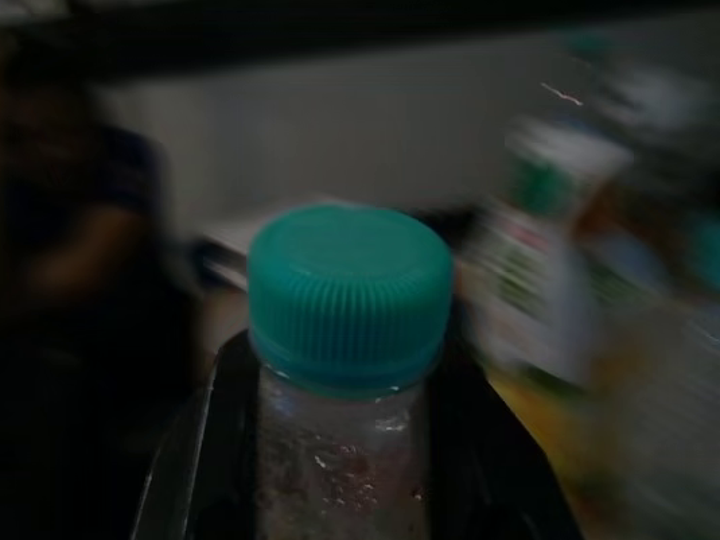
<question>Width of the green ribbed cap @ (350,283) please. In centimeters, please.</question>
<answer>Something like 2.6 centimeters.</answer>
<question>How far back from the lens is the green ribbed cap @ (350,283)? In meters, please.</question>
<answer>I'd estimate 0.065 meters.</answer>
